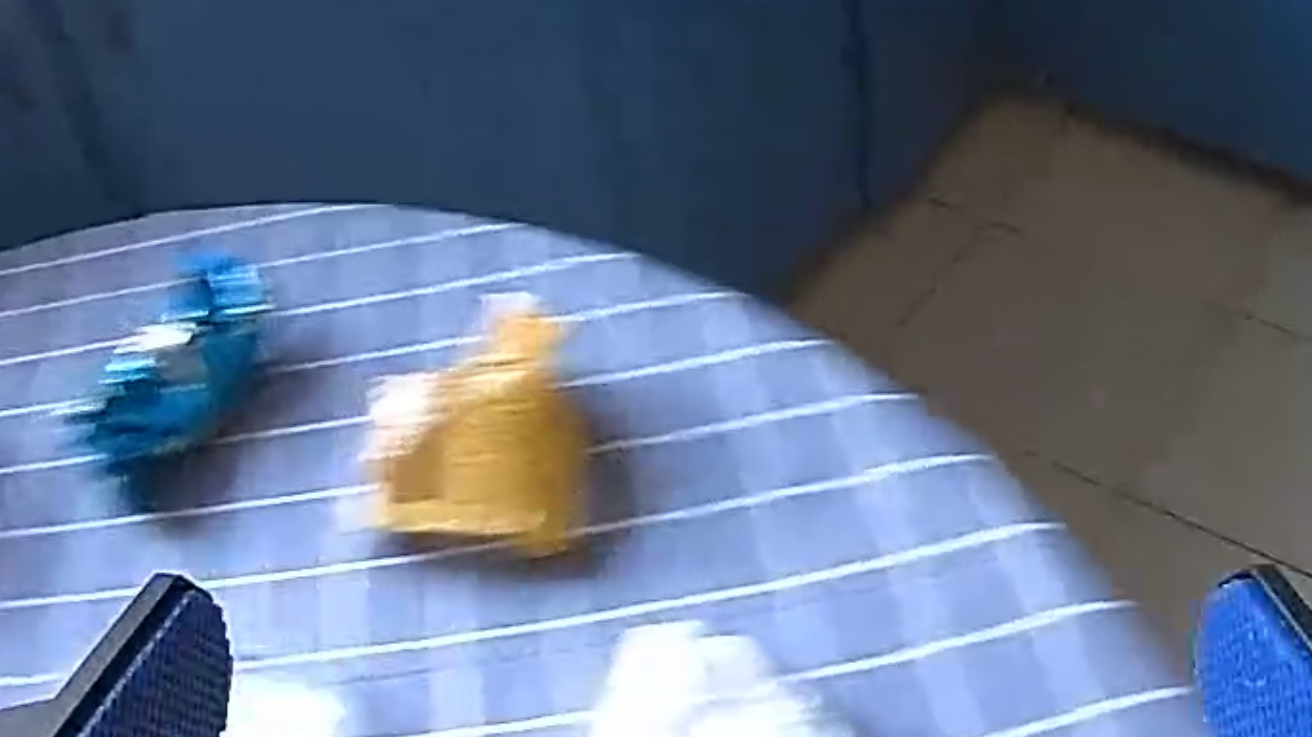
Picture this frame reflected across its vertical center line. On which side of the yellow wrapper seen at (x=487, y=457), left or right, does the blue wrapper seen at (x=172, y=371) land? Right
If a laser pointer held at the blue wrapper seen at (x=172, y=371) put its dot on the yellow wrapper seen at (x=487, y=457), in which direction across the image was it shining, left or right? Right
